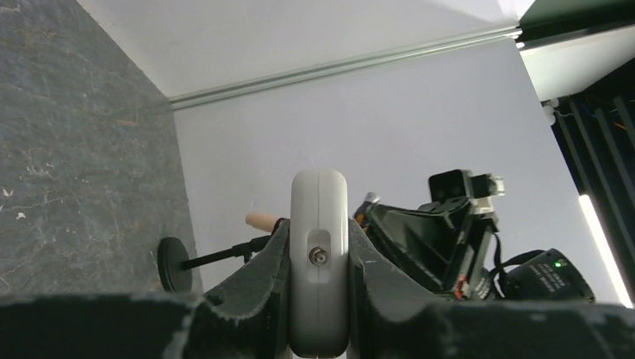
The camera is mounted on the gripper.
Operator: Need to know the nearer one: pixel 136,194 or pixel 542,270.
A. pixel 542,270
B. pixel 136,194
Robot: A
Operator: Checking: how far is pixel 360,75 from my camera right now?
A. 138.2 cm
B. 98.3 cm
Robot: B
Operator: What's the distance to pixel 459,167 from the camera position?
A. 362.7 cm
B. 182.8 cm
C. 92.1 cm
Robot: C
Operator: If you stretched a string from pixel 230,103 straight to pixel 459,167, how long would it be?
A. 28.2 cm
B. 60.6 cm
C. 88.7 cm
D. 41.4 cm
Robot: B
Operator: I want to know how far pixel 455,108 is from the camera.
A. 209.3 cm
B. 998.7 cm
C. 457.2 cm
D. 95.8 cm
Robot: D
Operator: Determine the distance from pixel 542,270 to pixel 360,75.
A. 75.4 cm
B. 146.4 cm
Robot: A
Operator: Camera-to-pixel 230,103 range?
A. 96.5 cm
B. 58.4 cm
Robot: A
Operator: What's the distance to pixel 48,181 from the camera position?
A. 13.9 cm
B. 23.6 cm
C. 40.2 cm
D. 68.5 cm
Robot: C
